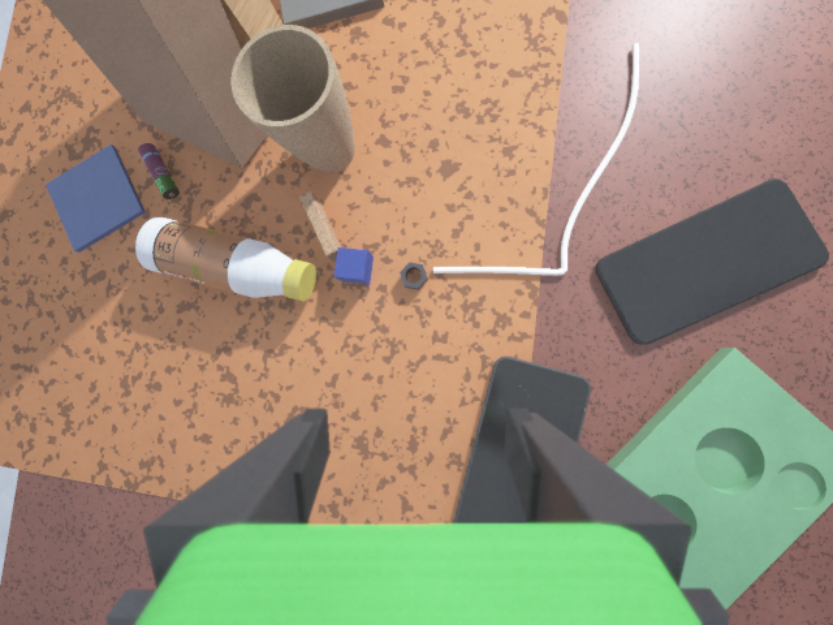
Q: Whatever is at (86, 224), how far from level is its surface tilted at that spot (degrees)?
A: 0
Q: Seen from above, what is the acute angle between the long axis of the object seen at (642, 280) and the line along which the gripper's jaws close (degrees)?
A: 24
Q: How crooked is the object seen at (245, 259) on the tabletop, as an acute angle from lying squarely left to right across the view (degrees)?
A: 15
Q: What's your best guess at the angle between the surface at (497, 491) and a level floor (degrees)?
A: 0
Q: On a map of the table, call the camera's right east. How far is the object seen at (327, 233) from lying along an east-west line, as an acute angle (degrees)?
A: 65
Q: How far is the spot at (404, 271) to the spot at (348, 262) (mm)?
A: 44
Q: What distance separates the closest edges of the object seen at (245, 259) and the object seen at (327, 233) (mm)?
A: 12
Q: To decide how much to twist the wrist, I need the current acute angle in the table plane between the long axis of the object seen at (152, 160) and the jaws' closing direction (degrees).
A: 59
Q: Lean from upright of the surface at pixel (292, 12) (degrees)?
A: 90
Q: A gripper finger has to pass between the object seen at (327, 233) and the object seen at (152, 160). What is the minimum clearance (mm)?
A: 117
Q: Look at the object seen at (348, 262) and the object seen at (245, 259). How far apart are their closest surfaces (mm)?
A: 18
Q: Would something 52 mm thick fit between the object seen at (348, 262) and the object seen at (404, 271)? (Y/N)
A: N
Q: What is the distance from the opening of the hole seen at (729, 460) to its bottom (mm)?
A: 11
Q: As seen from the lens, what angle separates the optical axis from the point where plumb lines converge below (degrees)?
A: 9
